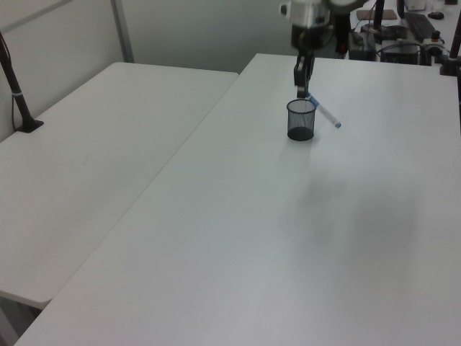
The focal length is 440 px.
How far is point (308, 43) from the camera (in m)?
0.988
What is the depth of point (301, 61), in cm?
100.9
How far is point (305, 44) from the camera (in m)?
0.991
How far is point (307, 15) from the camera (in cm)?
94.9
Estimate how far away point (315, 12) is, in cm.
94.4
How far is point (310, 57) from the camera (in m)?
1.026
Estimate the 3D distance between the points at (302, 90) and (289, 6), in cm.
19.8
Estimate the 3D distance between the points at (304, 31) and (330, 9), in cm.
13.8
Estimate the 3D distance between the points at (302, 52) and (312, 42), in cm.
3.0
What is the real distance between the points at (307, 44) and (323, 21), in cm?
6.2
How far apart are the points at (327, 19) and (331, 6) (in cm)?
12.7
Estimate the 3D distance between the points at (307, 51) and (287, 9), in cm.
11.0
